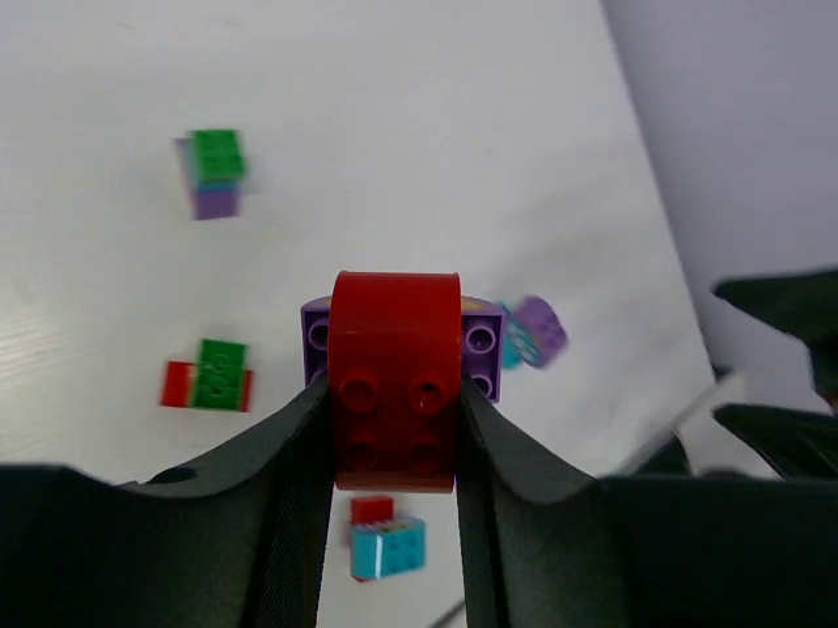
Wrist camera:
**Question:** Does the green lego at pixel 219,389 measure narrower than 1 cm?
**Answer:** No

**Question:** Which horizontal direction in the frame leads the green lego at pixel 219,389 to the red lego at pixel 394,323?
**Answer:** Right

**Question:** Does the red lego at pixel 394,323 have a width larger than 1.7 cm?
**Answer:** Yes

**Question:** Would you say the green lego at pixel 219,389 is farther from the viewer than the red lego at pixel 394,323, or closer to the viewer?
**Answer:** Farther

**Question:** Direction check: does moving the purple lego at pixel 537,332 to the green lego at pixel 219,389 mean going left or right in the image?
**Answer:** Left

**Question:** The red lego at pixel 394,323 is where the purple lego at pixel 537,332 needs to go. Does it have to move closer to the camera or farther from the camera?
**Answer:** Closer

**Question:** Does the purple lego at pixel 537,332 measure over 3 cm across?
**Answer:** Yes

